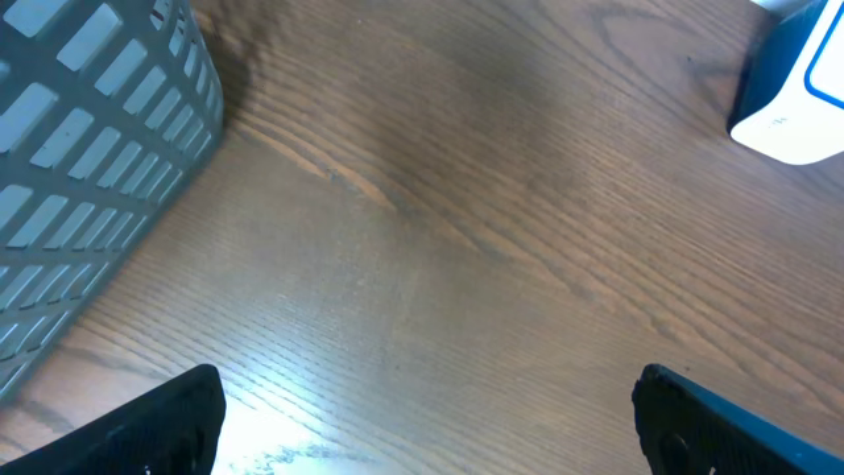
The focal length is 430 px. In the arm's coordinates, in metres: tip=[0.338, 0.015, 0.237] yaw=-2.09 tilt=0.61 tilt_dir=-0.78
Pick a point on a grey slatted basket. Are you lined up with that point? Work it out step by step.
Grey slatted basket: at (112, 91)
Spot straight below the gripper: (368, 323)
Gap right in the image: about -0.114 m
Gap up in the image: about 0.102 m
Image right, in the arm's axes = (cos(yaw), sin(yaw)) = (cos(-2.09), sin(-2.09)) = (-0.496, -0.868)
Image up, in the arm's axes = (-sin(yaw), cos(yaw)) = (0.868, -0.496)
Move = gap right * image right + gap up * image up = -0.114 * (-0.496, -0.868) + 0.102 * (0.868, -0.496) = (0.145, 0.048) m
Target = tip + move = (0.338, 0.015) + (0.145, 0.048) = (0.483, 0.063) m
Distance to move = sqrt(0.145^2 + 0.048^2) = 0.153 m
Lined up (within 0.02 m)? 0.153 >= 0.02, so no
